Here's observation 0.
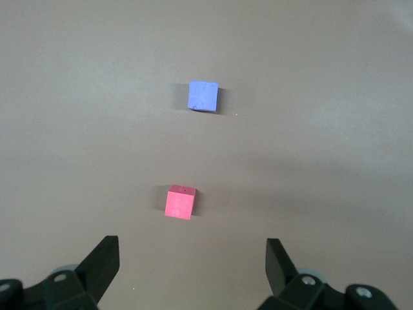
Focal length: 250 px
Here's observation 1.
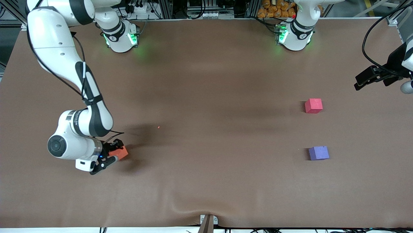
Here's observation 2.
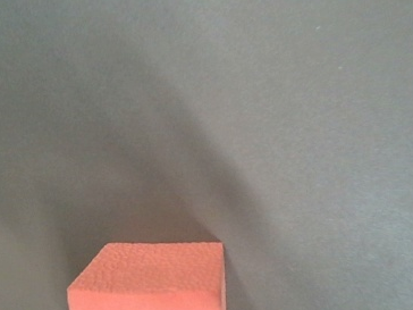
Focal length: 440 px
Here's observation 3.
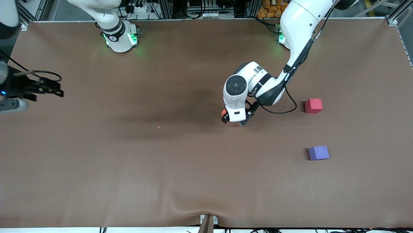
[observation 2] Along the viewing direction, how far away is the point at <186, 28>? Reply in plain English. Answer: The depth of the point at <186, 28> is 20.5cm.
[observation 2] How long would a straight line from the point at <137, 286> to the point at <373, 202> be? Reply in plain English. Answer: Taking depth into account, the point at <137, 286> and the point at <373, 202> are 11.6cm apart.
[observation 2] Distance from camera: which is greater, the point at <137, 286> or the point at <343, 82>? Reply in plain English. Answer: Of the point at <137, 286> and the point at <343, 82>, the one with the larger depth is the point at <343, 82>.
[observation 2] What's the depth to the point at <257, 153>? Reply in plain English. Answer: From the lens, the point at <257, 153> is about 20.8cm away.
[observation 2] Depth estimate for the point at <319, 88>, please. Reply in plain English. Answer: The point at <319, 88> has a depth from the camera of 20.3cm.
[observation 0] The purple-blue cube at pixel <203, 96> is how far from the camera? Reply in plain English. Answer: Judging by eye, the purple-blue cube at pixel <203, 96> is 53.6cm from the camera.
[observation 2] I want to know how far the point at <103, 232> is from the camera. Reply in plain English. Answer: The estimated depth of the point at <103, 232> from the camera is 21.7cm.
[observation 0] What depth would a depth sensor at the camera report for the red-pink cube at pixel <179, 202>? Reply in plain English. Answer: The distance from the camera to the red-pink cube at pixel <179, 202> is 57.0cm.
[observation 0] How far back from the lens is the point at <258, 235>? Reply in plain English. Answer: From where the picture was taken, the point at <258, 235> is about 63.6cm away.
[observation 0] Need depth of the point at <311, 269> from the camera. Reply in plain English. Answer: The point at <311, 269> has a depth from the camera of 64.5cm.
